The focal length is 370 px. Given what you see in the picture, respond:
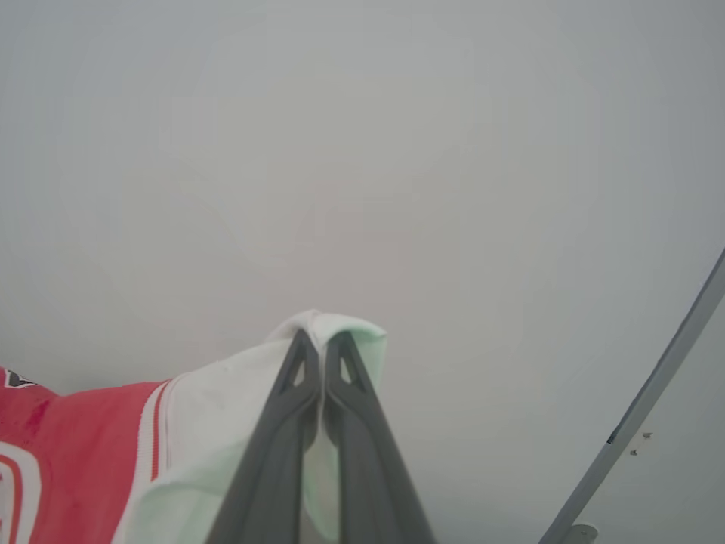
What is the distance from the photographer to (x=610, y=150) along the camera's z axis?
40.6cm

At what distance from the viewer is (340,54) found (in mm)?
402

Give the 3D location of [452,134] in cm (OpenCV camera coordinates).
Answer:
(9.7, -14.9, 42.4)

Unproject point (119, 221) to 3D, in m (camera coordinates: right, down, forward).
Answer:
(-0.371, -0.078, 0.533)

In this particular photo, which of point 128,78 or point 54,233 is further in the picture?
point 54,233

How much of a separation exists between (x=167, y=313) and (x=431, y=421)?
44.8 cm

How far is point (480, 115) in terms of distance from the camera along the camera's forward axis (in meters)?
0.41

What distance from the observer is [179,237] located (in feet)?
1.73

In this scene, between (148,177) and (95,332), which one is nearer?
(148,177)

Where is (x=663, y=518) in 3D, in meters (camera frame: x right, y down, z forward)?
(0.481, 0.395, 0.638)

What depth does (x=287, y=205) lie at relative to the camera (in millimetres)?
484

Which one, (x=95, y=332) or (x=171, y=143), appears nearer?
(x=171, y=143)

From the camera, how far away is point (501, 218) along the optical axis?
0.45 meters

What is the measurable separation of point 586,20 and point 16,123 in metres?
0.73

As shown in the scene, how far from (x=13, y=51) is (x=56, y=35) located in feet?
0.28

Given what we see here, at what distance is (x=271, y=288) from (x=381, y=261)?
16.5 centimetres

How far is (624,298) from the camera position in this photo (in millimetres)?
466

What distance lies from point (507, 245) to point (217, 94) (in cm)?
39.4

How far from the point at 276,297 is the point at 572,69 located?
1.411ft

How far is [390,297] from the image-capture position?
0.51 m

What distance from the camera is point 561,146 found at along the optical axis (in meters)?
0.41
